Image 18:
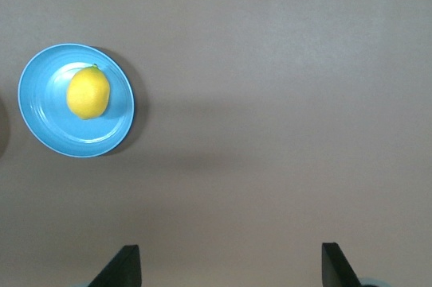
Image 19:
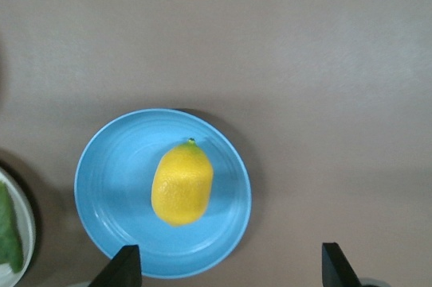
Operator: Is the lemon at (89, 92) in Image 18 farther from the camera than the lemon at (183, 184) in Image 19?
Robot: yes
